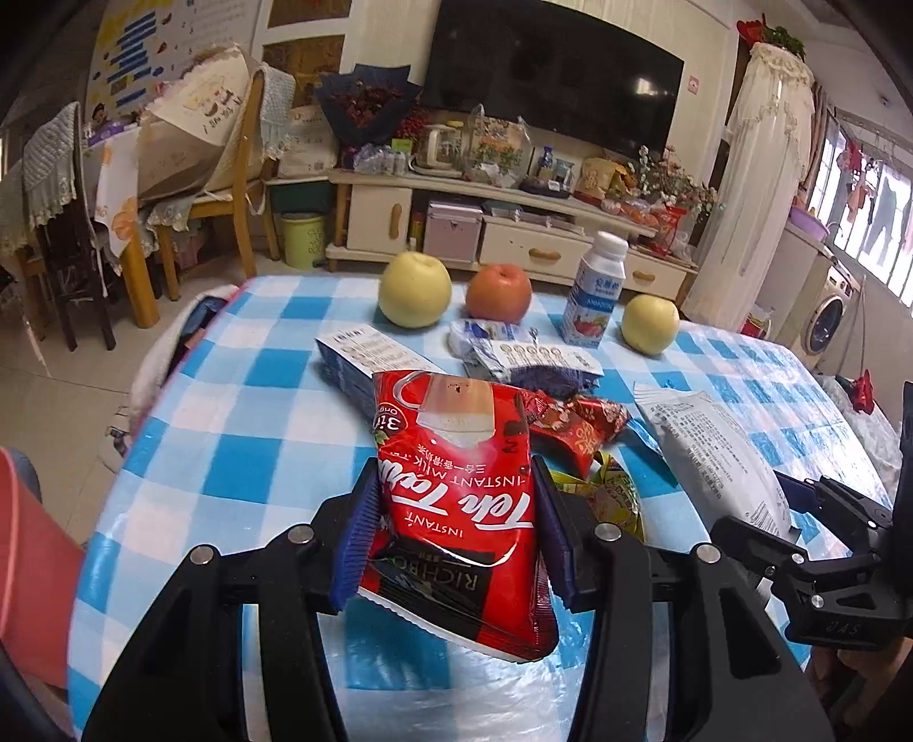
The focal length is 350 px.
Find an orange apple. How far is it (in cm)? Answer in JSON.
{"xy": [499, 292], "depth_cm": 37.4}
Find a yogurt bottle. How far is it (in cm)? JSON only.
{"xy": [600, 274], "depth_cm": 35.2}
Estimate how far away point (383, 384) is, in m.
0.134
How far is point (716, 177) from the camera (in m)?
1.354
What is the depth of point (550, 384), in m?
0.317
